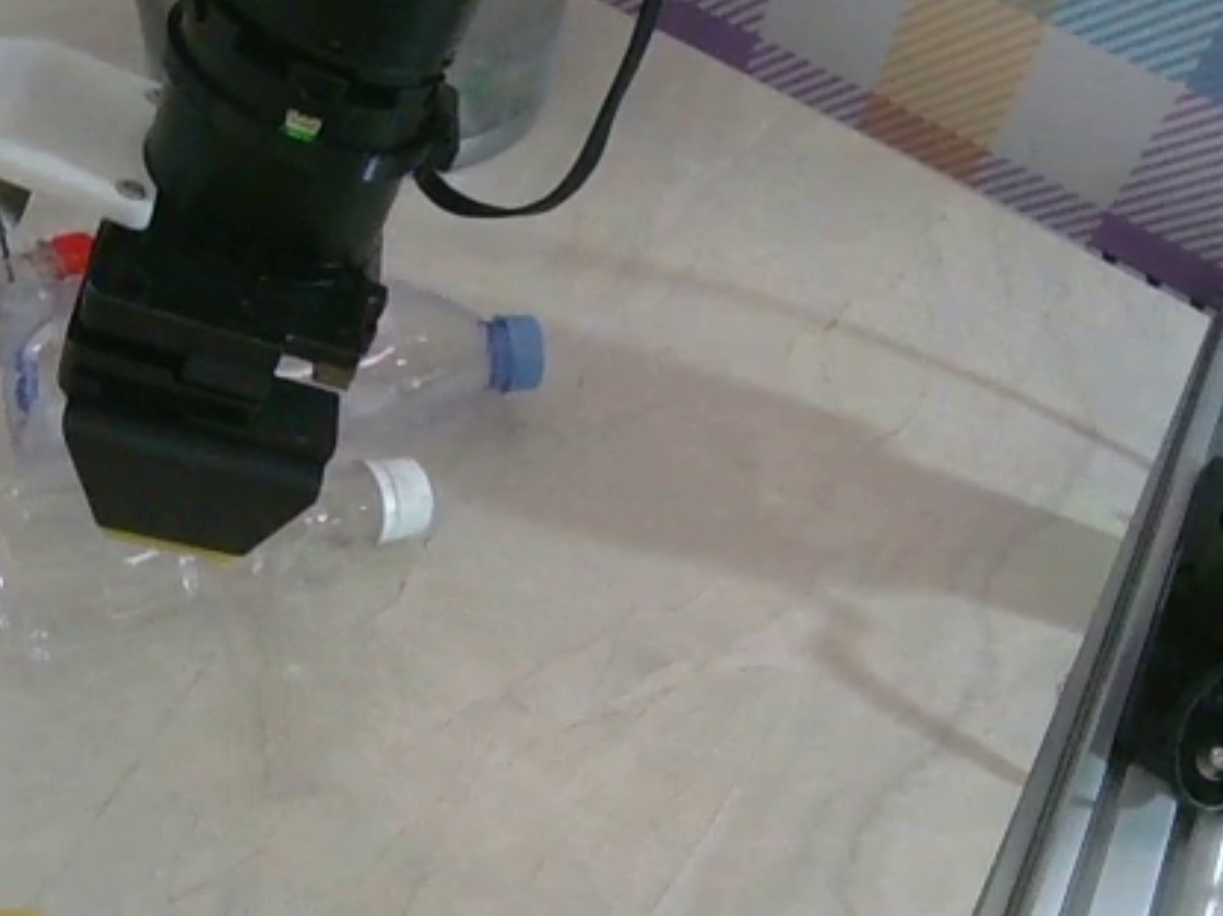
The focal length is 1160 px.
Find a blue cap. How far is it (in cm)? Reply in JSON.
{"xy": [520, 354], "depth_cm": 46.7}
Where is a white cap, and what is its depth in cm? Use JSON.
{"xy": [408, 502], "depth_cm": 42.3}
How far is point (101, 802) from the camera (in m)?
0.36
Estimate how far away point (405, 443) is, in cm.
47.7
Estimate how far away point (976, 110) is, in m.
0.75
